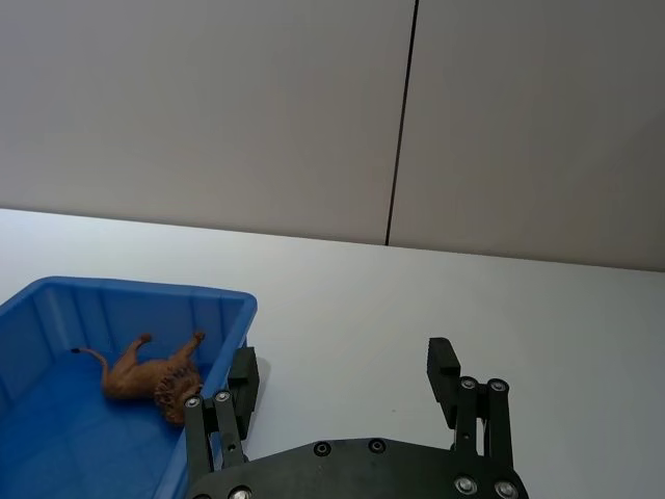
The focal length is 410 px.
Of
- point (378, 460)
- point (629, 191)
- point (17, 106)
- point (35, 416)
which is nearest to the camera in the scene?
point (378, 460)

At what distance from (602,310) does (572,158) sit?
0.18 metres

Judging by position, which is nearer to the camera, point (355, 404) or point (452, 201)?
point (355, 404)

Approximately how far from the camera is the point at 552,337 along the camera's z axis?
0.41 meters

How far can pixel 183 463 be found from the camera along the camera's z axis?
0.20 meters

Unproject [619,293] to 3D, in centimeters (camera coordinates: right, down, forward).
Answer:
(34.5, 5.3, 48.6)

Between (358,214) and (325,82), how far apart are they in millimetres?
174

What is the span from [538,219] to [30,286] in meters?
0.55

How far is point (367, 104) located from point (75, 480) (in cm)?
45.0

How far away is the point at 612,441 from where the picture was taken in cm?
30.8

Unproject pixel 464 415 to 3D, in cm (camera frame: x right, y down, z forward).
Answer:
(4.7, 5.8, 14.3)

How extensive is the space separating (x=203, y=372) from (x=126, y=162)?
14.47 inches

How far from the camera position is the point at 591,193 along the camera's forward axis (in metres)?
0.50

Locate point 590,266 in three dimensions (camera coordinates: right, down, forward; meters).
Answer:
(0.342, 0.022, 0.536)

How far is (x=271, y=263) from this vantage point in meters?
0.51

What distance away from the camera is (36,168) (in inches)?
23.13

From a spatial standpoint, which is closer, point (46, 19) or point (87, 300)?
point (87, 300)

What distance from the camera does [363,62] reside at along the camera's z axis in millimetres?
475

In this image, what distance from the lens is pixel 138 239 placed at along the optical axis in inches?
21.57

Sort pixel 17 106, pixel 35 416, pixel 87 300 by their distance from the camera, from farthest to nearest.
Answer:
pixel 17 106 → pixel 87 300 → pixel 35 416

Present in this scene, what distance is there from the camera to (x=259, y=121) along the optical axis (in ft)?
1.71

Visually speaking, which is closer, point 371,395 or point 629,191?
point 371,395

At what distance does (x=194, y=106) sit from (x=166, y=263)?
203mm
